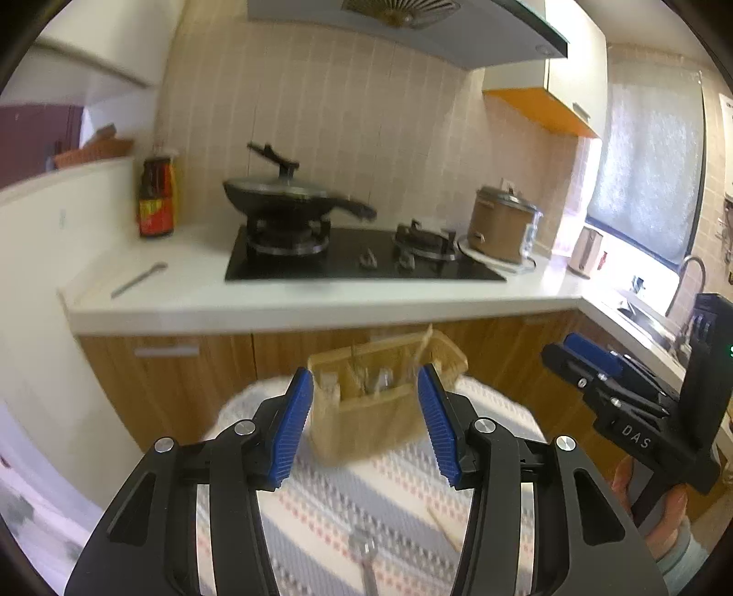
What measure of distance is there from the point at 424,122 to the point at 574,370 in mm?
1069

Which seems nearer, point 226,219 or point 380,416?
point 380,416

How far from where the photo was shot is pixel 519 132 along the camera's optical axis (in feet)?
3.391

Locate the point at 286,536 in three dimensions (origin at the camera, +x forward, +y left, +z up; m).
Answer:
(0.232, 0.092, -0.266)

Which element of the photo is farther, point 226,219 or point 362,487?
point 226,219

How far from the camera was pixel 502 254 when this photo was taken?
36.34 inches

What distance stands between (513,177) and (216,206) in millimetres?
1319

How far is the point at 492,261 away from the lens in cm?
90.4

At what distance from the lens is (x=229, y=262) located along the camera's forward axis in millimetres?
553

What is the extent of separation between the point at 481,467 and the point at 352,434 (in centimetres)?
25.7

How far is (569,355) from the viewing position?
0.486ft

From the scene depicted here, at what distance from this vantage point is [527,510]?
0.272m

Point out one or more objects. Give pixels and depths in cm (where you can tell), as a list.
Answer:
- black gas hob (357,262): 66.7 cm
- white counter (320,298): 49.0 cm
- wooden utensil holder (373,406): 27.5 cm
- sauce bottle (156,197): 58.8 cm
- sink (647,320)
- wooden stick (442,527): 26.2 cm

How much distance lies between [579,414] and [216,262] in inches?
50.77

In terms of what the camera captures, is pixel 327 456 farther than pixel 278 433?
Yes

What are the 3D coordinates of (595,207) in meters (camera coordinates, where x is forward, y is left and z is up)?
(1.100, -1.257, 0.526)

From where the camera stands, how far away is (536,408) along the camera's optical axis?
40.11 inches

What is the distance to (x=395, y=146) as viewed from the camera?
93.3cm
